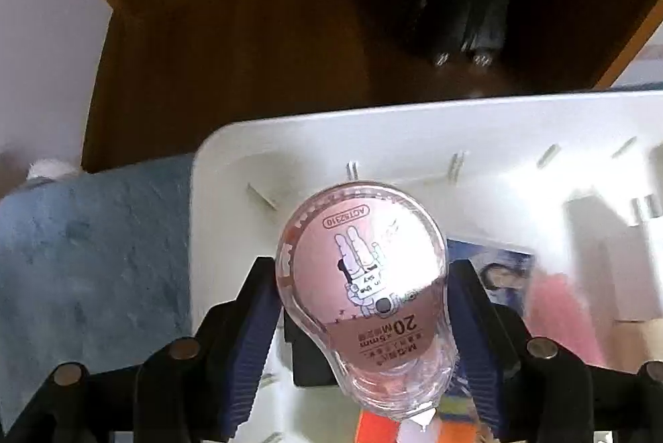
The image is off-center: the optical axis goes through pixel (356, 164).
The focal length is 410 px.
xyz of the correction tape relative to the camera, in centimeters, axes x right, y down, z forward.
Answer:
(0.0, 2.2, 9.7)
